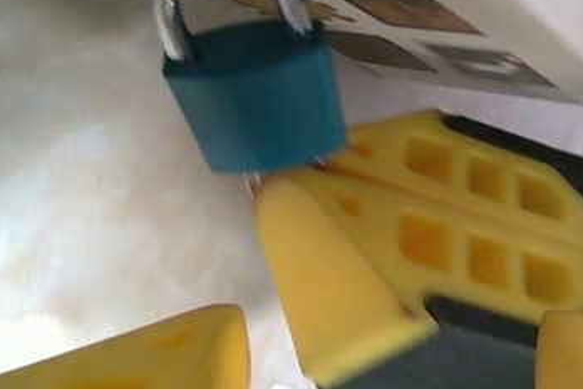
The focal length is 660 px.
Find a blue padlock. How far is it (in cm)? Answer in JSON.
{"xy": [252, 86], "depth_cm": 9.7}
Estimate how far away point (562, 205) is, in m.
0.134
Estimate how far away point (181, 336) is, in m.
0.080
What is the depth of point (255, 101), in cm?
9.9
